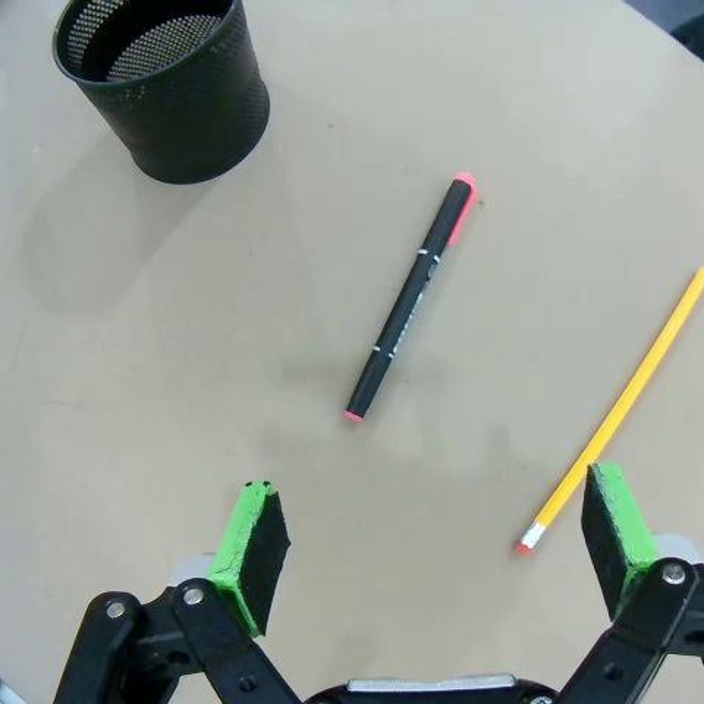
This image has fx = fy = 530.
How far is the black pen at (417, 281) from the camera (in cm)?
25.6
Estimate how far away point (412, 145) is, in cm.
26.0
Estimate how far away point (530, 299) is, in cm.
26.0
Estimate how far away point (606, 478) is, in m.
0.120
